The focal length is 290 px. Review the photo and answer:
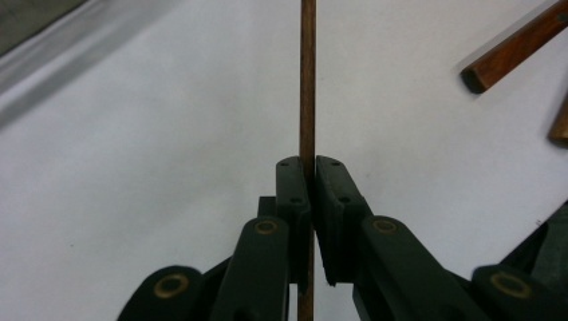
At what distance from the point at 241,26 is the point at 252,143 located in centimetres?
6.0

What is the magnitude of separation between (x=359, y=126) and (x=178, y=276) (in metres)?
0.12

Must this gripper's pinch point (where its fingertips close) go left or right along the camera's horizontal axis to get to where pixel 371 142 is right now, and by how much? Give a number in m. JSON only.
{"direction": "right", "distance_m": 0.037}

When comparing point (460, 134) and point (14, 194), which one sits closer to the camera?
point (14, 194)

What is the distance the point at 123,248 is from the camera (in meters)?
0.14

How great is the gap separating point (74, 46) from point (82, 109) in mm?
30

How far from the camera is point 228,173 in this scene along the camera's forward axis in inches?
5.73

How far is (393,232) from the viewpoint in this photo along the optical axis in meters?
0.07

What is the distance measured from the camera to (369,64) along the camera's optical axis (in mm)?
155

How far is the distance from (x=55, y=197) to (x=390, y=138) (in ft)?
0.56

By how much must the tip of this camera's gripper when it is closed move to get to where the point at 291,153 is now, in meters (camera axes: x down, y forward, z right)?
(-0.010, 0.037, -0.006)

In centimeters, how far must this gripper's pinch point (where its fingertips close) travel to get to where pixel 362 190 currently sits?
5.2

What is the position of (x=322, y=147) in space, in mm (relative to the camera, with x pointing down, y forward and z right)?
(-6, 151, 21)

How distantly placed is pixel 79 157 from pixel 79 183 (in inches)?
0.50

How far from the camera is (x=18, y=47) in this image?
5.19 inches

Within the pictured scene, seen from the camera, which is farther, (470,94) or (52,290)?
(470,94)

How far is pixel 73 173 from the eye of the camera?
0.449 ft

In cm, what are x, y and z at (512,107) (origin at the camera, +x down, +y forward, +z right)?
(-3.0, 16.4, 13.1)

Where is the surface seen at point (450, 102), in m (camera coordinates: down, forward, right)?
(-0.032, 0.160, 0.093)

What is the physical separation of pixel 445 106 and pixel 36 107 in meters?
0.21

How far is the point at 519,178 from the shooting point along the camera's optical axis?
6.46 inches

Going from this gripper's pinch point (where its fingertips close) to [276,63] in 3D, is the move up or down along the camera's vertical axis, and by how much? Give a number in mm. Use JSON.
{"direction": "up", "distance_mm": 56}

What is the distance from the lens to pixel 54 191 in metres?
0.14

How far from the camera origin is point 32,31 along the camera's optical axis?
0.426 feet

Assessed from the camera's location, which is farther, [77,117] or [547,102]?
[547,102]
